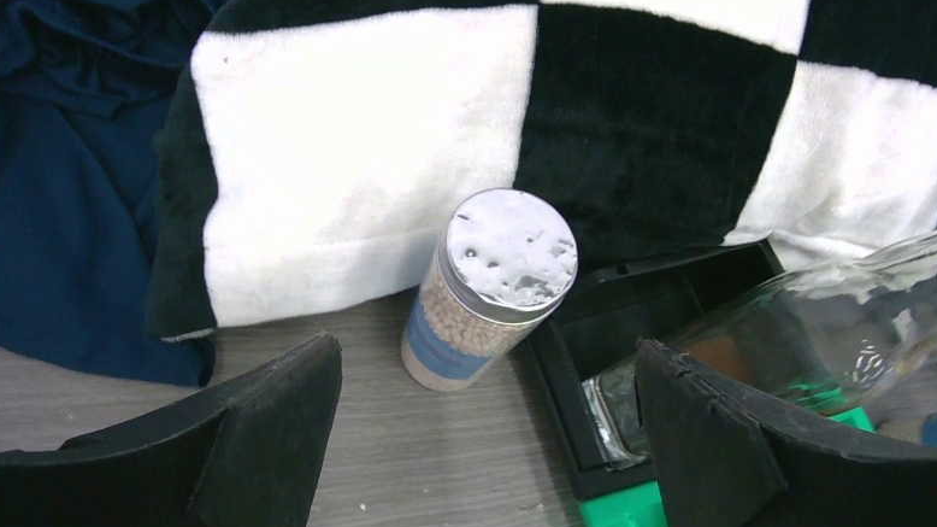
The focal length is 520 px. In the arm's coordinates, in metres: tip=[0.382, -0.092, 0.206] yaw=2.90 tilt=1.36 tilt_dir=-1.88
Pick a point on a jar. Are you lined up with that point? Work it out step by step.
Jar: pixel (501, 274)
Spot straight below the gripper: (402, 456)
Offset right in the picture ≈ 0.016 m
Offset up in the picture ≈ 0.046 m
Picture right, in the arm's axes = (cos(yaw), sin(yaw)) = (cos(2.90), sin(2.90)) = (-0.971, 0.239)
Picture up, in the arm's axes = (-sin(yaw), cos(yaw)) = (-0.239, -0.971)
Move = offset right × picture right + offset up × picture up = 0.016 × (-0.971, 0.239) + 0.046 × (-0.239, -0.971) = (-0.027, -0.041) m
Target = tip + move = (0.382, -0.092) + (-0.027, -0.041) = (0.355, -0.133) m
Distance to move = √((-0.027)² + (-0.041)²) = 0.049 m
Lined up (within 0.02 m)? 0.049 ≥ 0.02, so no
